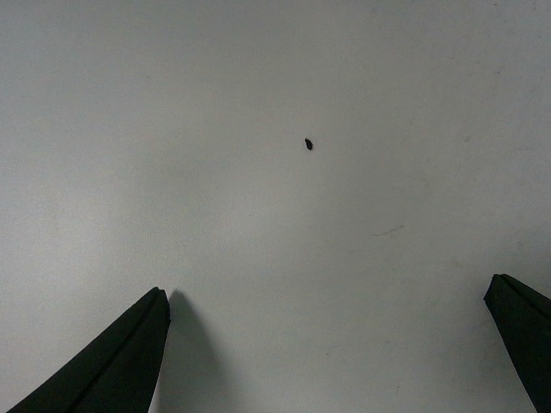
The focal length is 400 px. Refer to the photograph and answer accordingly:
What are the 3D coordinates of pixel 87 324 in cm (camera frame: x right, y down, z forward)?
(-4.9, 3.1, 10.3)

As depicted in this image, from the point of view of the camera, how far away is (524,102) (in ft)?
0.346

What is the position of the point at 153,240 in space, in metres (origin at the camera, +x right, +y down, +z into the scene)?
(-0.032, 0.009, 0.105)

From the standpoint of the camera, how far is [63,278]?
0.105 metres

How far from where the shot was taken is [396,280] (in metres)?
0.101

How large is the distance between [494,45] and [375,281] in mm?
74

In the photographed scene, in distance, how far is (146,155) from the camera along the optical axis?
0.108m

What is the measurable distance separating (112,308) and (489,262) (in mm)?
98

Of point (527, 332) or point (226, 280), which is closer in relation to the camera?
point (527, 332)

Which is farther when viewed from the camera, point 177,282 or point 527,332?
point 177,282

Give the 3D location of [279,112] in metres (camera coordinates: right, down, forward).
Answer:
(0.001, -0.026, 0.108)

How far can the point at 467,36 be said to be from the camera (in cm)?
11.0

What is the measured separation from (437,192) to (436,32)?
0.046 m

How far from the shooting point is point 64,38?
4.54 inches

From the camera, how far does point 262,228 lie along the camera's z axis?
0.341 feet

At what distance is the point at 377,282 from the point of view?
101mm

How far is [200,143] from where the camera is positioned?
0.353ft

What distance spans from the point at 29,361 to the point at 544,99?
154mm

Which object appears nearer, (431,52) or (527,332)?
(527,332)

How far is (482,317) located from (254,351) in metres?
0.058

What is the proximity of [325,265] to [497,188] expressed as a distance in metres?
0.050
